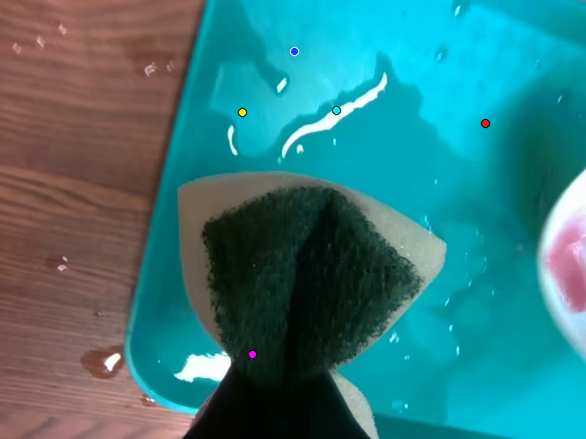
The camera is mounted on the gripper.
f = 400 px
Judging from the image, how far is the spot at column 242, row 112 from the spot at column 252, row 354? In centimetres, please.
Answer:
17.9 centimeters
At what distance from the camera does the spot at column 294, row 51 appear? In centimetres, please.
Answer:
22.3 centimeters
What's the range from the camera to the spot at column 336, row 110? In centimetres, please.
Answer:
23.4 centimeters
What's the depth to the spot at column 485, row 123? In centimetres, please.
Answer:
25.0 centimeters
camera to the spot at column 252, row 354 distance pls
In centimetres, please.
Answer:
7.0 centimeters
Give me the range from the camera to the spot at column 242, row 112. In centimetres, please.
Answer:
22.6 centimeters
